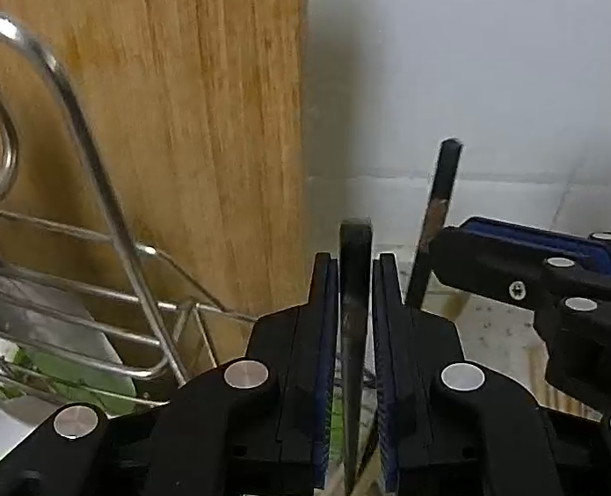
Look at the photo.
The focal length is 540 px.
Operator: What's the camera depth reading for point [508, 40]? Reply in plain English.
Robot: 30.6 centimetres or so.
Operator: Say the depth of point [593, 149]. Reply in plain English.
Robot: Close to 36.5 centimetres.
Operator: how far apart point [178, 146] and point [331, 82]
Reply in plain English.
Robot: The distance is about 17.0 centimetres.
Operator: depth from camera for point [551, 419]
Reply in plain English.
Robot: Maybe 7.4 centimetres.
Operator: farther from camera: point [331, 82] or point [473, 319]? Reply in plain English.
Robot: I think point [473, 319].
